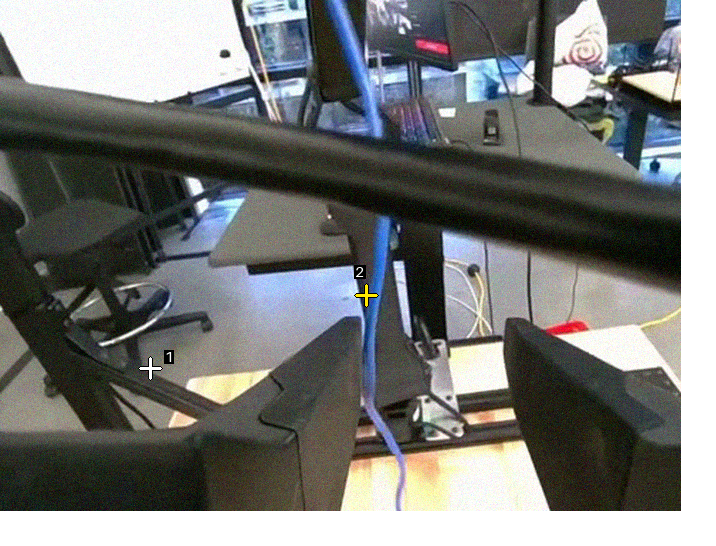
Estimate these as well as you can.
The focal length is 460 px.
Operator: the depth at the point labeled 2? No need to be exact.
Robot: Roughly 0.5 m.
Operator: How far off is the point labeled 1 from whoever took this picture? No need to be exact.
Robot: Roughly 2.1 m.
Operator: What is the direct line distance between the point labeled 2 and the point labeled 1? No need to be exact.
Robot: Roughly 1.8 m.
